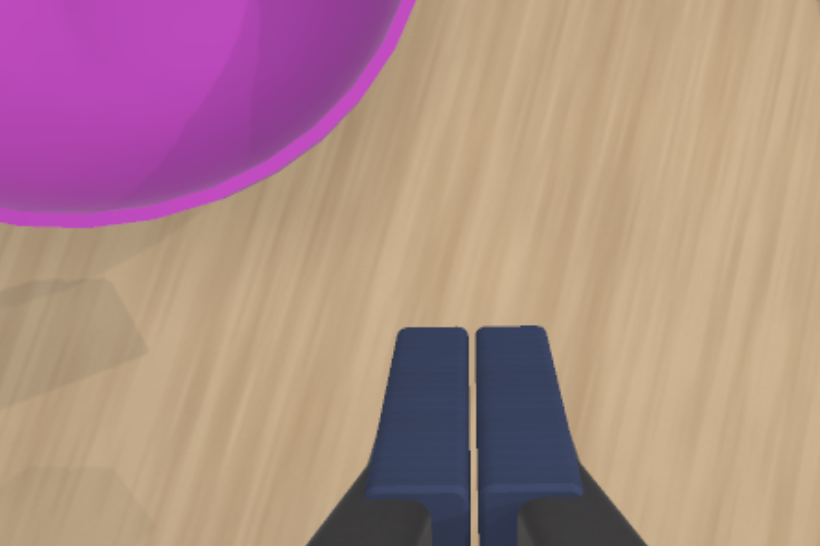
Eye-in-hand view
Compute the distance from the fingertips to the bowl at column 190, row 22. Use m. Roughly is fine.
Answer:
0.14 m.
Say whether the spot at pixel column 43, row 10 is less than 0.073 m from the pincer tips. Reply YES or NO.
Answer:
NO.
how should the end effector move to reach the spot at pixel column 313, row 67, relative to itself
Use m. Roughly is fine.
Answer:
0.04 m left, 0.04 m up and 0.10 m forward.
